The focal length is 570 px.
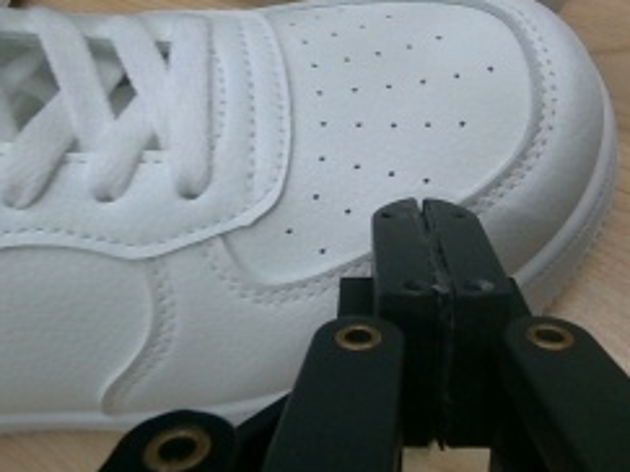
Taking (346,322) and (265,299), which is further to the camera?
(265,299)

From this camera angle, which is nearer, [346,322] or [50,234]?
[346,322]

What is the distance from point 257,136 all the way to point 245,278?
0.120 feet

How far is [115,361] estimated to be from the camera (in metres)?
0.134

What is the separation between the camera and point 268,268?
121 mm

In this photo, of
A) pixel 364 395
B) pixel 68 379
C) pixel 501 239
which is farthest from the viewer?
pixel 68 379

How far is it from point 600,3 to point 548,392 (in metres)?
0.174

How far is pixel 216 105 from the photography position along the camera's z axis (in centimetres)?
14.3

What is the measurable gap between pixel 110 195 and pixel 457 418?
9.4cm

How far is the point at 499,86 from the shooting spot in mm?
131

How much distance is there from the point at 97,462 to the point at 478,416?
5.25 inches

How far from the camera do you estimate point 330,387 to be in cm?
6.3

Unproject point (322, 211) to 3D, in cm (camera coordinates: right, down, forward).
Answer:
(0.2, -0.5, 12.4)

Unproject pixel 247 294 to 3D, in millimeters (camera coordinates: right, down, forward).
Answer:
(-14, 12, 121)

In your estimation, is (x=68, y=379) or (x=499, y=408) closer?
(x=499, y=408)

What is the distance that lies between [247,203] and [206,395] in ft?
0.144

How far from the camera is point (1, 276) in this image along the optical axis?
127 mm

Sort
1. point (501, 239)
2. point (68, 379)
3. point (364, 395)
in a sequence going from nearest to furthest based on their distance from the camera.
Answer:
1. point (364, 395)
2. point (501, 239)
3. point (68, 379)

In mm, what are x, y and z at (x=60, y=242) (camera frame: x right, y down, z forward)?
(-55, 1, 130)

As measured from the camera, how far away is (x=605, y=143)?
0.133 metres

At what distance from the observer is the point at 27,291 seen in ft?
0.449

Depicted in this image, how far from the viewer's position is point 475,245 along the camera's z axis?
0.088 meters

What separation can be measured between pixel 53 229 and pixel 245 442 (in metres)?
0.084
